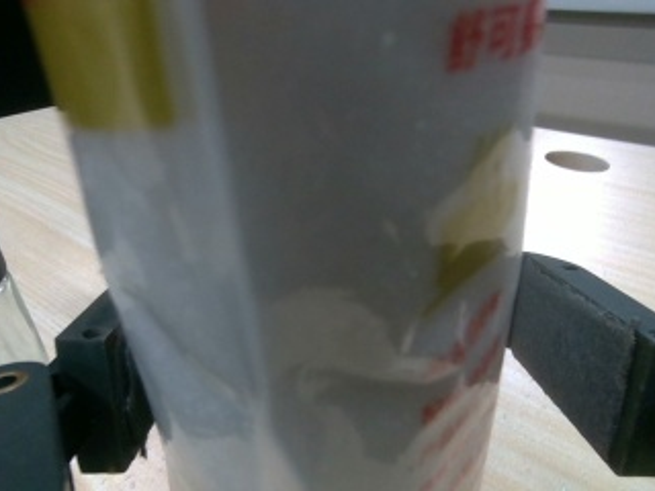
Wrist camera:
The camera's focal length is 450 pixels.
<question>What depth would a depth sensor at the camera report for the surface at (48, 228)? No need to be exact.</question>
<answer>~0.28 m</answer>
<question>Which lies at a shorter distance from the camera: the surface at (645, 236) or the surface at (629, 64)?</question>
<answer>the surface at (645, 236)</answer>
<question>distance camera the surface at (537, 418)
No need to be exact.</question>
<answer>~0.16 m</answer>
